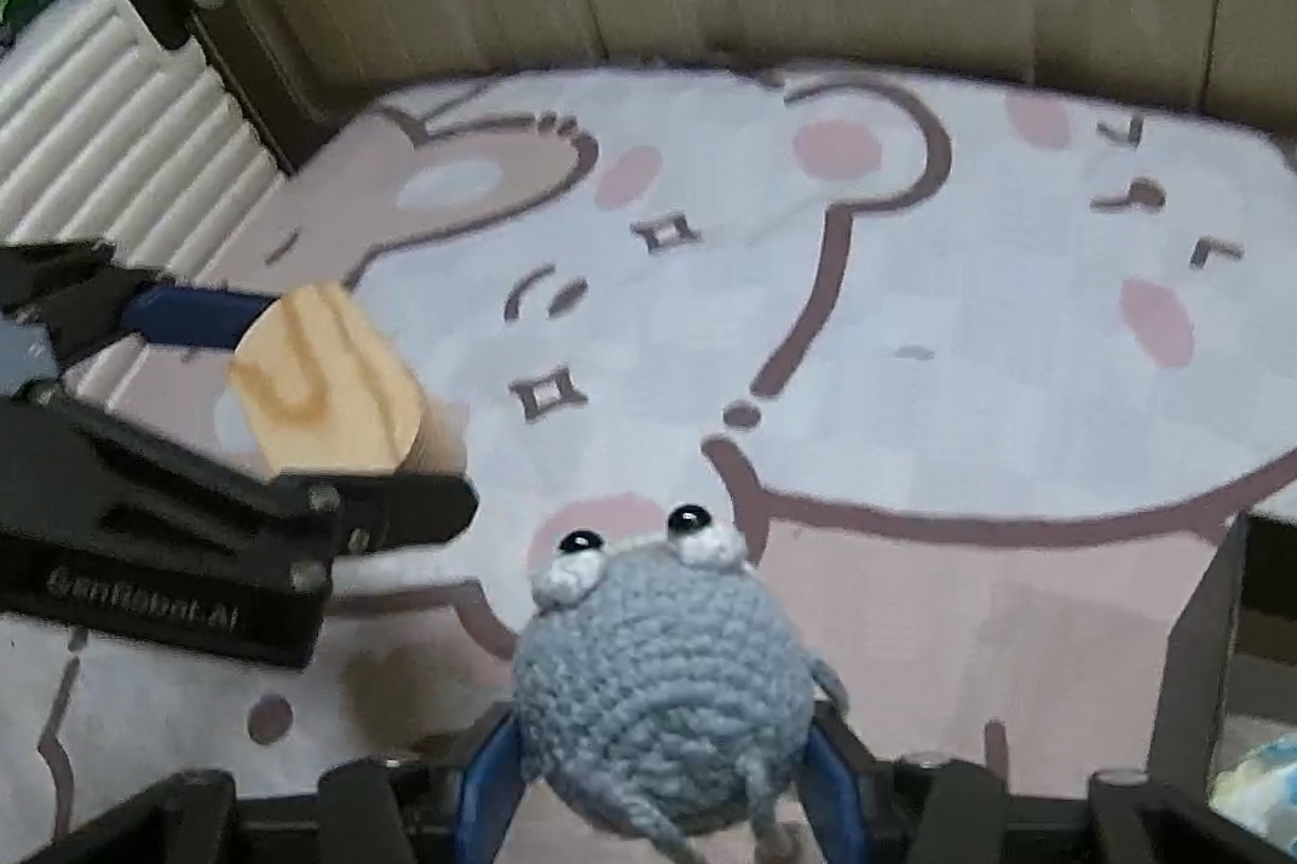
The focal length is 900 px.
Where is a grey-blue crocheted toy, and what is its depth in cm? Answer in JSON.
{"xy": [661, 700], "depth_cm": 11.4}
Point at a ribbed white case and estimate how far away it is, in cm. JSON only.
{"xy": [81, 132], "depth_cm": 41.3}
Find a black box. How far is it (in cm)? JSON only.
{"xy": [1206, 663], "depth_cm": 19.1}
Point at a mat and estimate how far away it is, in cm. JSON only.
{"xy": [892, 287], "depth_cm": 35.0}
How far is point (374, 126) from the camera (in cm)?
53.7
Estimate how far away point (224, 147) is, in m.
0.511
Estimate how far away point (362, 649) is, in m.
0.313
